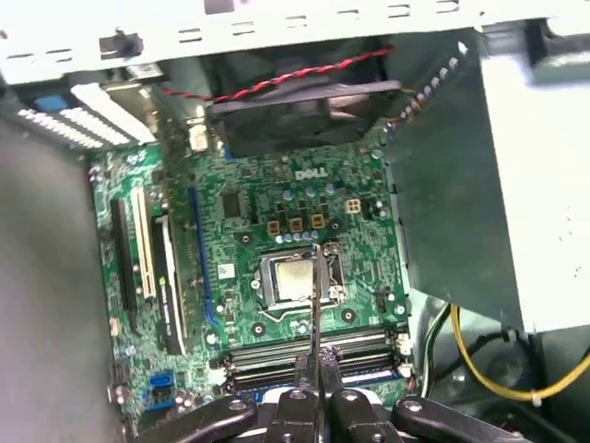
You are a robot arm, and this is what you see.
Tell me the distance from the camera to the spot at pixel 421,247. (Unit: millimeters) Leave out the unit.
277
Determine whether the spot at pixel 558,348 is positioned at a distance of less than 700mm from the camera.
yes
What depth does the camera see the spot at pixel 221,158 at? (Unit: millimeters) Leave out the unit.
305
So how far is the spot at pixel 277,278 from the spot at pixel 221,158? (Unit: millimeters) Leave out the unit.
110
